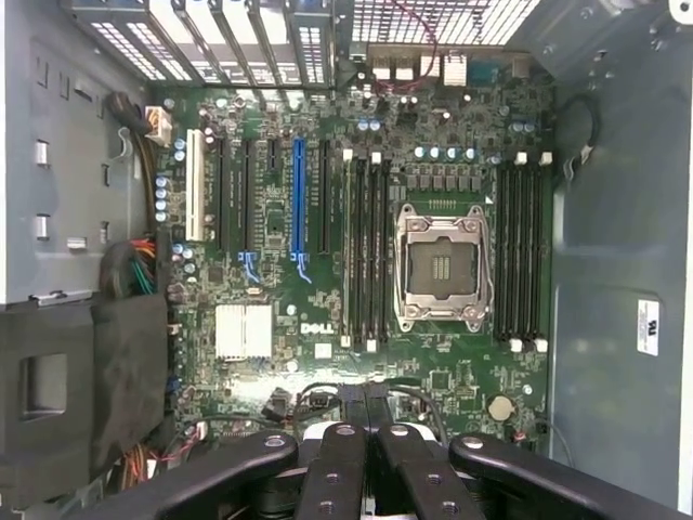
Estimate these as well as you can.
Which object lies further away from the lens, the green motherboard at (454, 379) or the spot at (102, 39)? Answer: green motherboard at (454, 379)
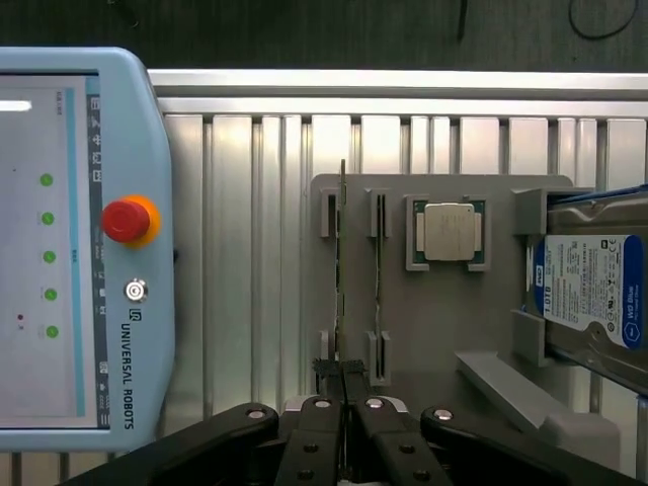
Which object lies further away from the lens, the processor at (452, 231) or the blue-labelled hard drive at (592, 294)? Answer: processor
